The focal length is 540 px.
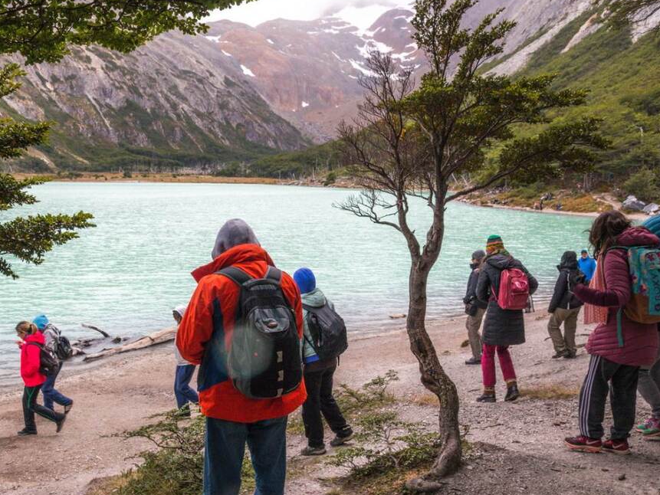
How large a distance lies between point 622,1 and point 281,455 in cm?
886

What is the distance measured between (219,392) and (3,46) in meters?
4.06

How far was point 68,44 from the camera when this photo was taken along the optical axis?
5.68 meters

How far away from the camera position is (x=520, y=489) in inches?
181

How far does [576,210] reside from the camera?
77.7 metres

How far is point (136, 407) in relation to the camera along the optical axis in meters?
11.5

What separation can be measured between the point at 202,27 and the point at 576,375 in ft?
28.4

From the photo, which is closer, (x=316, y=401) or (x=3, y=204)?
(x=316, y=401)

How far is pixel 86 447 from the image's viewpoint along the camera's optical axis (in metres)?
9.14

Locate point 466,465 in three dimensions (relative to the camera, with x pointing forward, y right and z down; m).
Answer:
(5.09, 1.28, 2.05)

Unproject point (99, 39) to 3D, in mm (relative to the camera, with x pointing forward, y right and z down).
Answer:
(5188, -2269, -2045)

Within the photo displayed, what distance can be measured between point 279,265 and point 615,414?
29.7 metres

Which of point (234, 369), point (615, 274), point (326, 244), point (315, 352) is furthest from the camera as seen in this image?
point (326, 244)

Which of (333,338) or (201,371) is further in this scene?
(333,338)

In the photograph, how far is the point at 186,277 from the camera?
32106mm

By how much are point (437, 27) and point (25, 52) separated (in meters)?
5.67

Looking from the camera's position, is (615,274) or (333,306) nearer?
(615,274)

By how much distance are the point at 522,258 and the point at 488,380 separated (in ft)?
105

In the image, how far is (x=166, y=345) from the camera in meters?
17.4

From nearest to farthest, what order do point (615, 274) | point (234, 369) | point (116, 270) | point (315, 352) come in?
point (234, 369), point (615, 274), point (315, 352), point (116, 270)

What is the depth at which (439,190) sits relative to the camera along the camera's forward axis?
26.1 ft

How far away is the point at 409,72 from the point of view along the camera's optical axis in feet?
27.7

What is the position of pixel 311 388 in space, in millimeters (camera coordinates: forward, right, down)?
(6536, -228, 1729)
